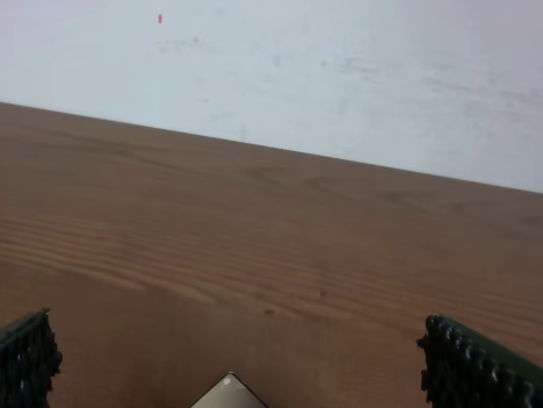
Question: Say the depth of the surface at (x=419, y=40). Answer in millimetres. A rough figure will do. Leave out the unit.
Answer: 536

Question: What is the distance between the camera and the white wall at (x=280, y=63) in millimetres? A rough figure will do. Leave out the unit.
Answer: 560

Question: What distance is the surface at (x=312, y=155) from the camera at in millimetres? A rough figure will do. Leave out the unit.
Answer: 609

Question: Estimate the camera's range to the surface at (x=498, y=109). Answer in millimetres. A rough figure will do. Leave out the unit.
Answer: 582

